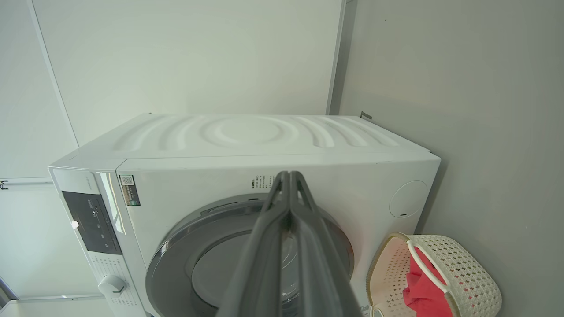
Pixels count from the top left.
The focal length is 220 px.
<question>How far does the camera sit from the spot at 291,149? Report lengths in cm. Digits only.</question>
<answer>48.1</answer>
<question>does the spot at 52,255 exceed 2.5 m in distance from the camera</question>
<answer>no</answer>
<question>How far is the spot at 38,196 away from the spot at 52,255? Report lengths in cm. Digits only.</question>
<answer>35.6</answer>
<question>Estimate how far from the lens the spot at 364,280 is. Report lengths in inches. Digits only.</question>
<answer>23.3</answer>
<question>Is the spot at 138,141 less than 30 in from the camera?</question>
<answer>yes</answer>
